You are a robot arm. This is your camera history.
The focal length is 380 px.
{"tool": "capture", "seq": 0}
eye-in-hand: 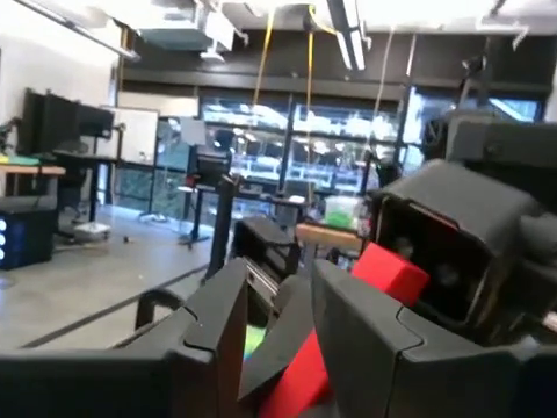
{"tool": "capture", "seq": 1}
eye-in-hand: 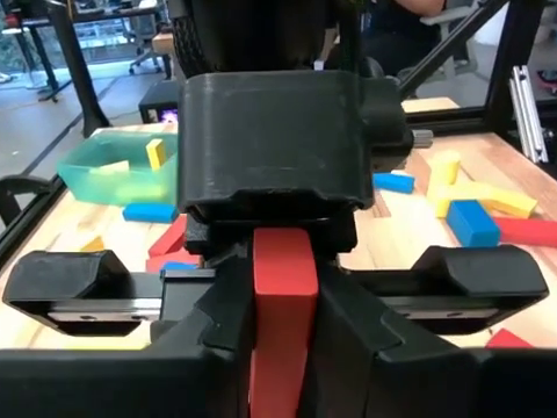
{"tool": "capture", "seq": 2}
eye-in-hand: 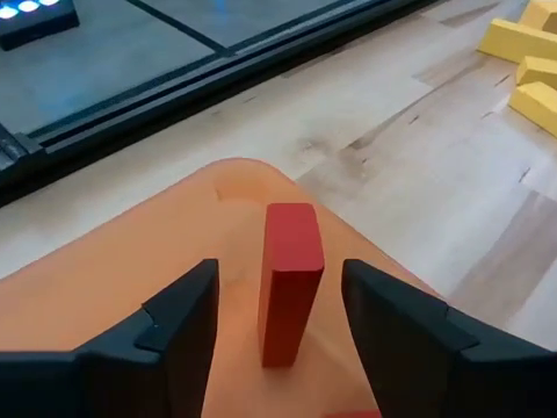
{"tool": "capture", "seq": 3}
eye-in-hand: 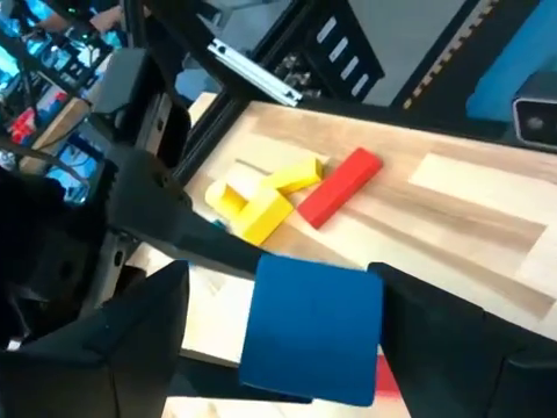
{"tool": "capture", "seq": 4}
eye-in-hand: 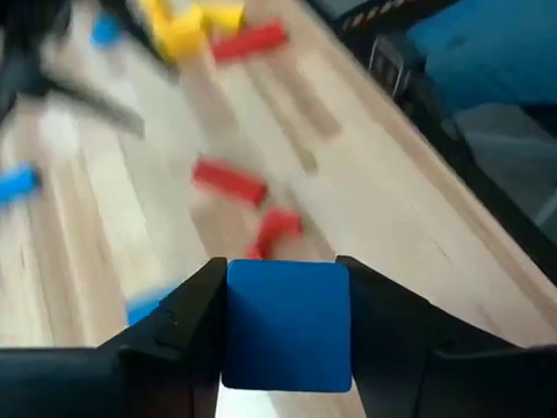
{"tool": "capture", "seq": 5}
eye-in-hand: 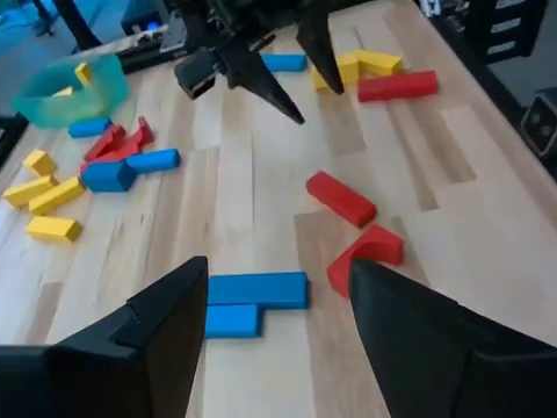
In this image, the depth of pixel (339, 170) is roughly 0.42 meters.
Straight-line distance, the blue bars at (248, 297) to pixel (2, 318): 0.29 meters.
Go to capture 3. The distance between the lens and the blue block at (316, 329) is 0.09 meters.
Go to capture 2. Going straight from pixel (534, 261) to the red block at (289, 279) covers 0.17 meters.
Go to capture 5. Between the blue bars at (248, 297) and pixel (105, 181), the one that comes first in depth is the blue bars at (248, 297).
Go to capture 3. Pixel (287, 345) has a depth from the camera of 0.09 meters.
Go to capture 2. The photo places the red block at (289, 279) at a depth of 0.11 meters.
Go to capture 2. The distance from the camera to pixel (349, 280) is 0.10 meters.
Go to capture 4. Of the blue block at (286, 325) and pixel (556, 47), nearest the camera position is the blue block at (286, 325).
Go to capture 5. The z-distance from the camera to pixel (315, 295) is 0.33 meters.
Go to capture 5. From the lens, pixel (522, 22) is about 0.69 meters away.
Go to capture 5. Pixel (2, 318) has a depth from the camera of 0.39 meters.
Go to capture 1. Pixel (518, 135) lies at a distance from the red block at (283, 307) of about 0.67 meters.
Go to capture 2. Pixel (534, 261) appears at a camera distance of 0.21 meters.
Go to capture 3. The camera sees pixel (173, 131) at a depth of 0.18 meters.
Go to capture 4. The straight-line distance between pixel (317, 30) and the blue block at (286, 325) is 0.44 meters.
